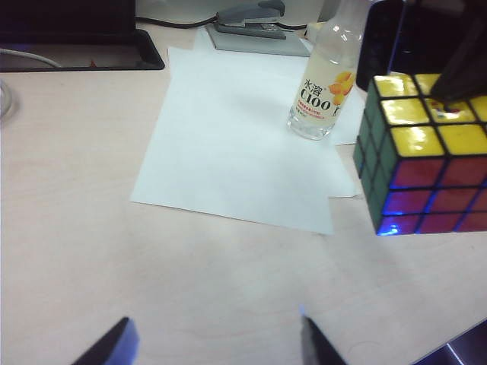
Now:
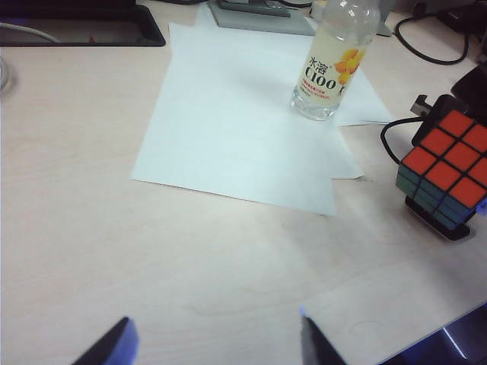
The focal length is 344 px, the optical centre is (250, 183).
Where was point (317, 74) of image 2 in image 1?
[312, 96]
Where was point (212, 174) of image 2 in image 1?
[210, 195]
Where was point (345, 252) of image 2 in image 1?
[343, 272]
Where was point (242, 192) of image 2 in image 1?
[240, 213]
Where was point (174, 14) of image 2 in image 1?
[173, 38]
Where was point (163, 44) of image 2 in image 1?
[163, 68]
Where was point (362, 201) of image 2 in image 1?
[359, 219]
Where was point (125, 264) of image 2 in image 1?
[124, 287]
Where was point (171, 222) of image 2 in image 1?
[170, 244]
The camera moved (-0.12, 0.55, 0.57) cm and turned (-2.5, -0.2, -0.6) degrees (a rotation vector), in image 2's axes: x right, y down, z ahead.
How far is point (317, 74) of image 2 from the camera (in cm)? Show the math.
Same point in image 1: (312, 96)
Lens distortion: small
With the camera's turn undone = (312, 96) rotated by (2.5, 0.2, 0.6) degrees = (315, 80)
Disparity in y = 80 - 74 = 6 px, too small to triangulate
Estimated depth ≈ 41.6 cm
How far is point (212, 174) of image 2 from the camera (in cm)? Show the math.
Same point in image 1: (210, 195)
Lens distortion: small
With the camera's turn undone = (210, 195) rotated by (2.5, 0.2, 0.6) degrees = (211, 180)
Disparity in y = 180 - 174 = 6 px, too small to triangulate
Estimated depth ≈ 35.7 cm
